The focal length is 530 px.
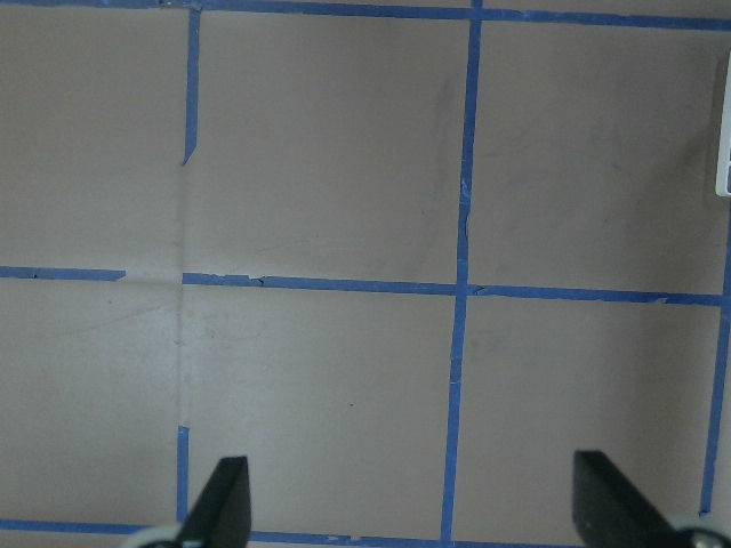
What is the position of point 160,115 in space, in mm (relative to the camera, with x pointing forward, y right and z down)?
(465, -182, -139)

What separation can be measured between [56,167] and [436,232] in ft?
1.121

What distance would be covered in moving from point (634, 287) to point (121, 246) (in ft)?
1.505

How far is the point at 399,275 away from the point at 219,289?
0.161 m

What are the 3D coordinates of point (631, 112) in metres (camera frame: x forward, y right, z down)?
(0.461, 0.229, -0.141)

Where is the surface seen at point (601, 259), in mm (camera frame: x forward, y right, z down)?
(471, 207, -13)

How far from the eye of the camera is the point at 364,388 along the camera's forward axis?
0.483 m

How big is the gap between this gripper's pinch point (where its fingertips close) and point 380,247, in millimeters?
323

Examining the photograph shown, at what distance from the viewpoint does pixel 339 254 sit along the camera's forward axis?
1.552 feet

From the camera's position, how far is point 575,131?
46.2cm

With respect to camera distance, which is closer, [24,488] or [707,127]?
[707,127]

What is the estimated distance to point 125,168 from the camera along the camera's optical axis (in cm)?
46.9

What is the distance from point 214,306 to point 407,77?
0.265 m

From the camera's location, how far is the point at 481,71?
0.459m

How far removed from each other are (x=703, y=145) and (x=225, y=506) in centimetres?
49.9

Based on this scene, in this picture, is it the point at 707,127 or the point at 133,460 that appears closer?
the point at 707,127

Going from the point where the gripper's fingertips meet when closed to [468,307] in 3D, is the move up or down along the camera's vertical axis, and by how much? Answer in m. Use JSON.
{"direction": "up", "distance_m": 0.028}

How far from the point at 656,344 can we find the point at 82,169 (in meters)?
0.534

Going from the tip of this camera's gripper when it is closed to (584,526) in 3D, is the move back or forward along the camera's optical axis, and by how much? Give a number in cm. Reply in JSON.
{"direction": "back", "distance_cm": 2.3}

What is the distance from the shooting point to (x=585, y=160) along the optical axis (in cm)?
46.4

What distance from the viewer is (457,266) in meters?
0.473

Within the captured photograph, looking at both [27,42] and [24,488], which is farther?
[24,488]

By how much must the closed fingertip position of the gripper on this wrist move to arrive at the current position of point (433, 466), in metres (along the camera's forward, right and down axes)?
(0.328, 0.048, 0.119)

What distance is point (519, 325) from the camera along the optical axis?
1.564 feet

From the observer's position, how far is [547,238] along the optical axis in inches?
18.51
